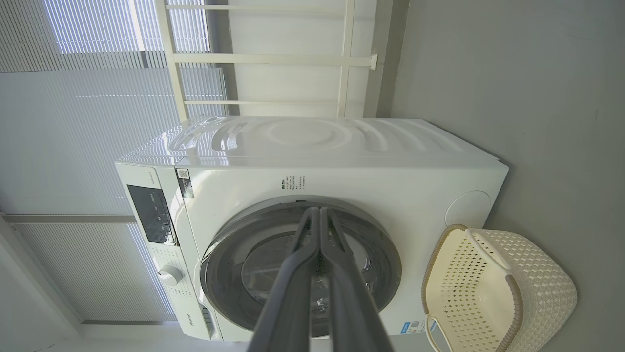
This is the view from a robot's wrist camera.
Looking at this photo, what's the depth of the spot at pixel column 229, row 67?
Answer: around 1072 mm
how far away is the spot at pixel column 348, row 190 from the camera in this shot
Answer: around 473 mm
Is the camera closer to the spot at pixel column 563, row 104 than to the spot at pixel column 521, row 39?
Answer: yep
